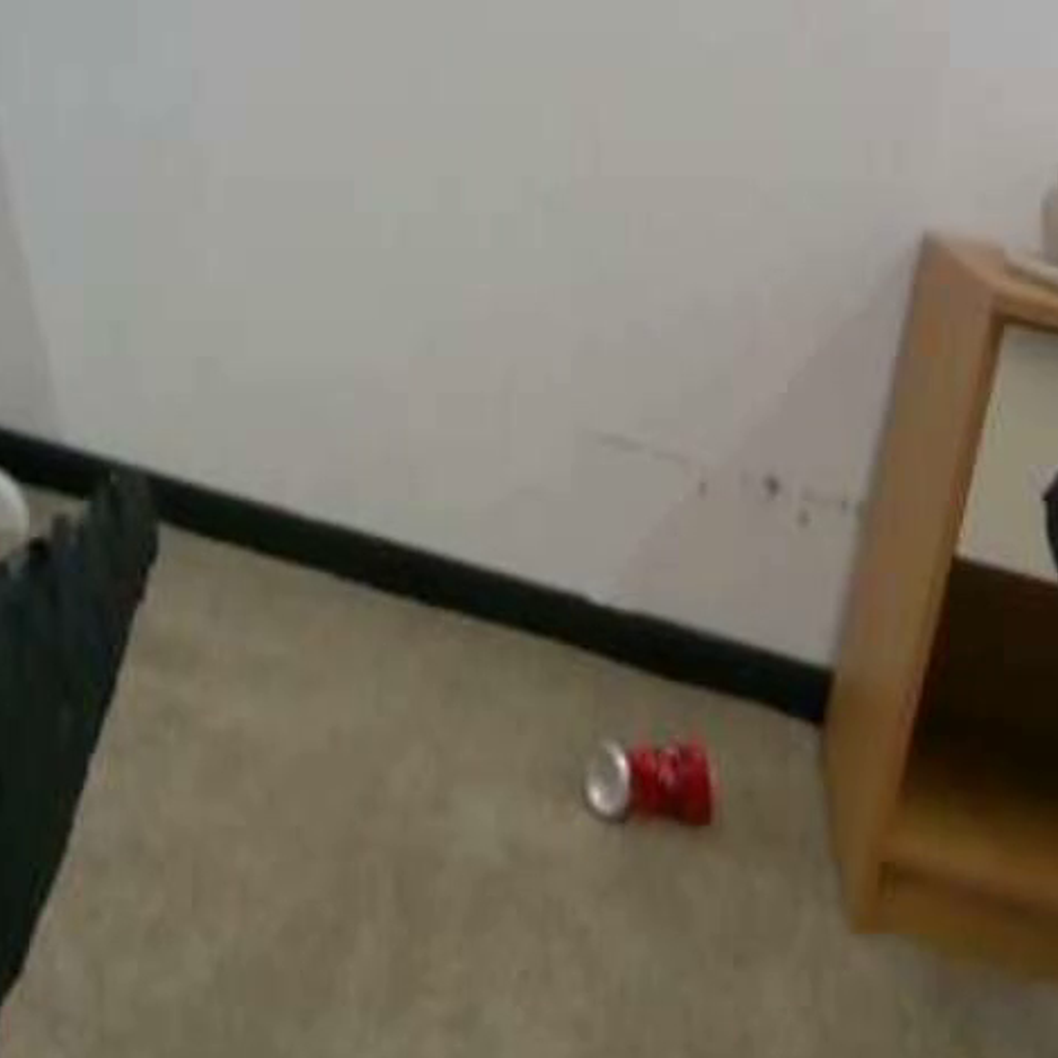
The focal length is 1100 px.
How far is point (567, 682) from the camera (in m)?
1.226
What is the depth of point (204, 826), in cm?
92.7
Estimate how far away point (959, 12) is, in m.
1.077
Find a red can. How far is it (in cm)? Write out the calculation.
Position in the image: (648, 781)
Edge pixels: (585, 782), (713, 782)
Size in pixels = 713 - 585 = 128 px
True size ≈ 12.4 cm
Distance = focal length × true size / size in pixels = 1100 × 12.4 / 128 = 106.6 cm
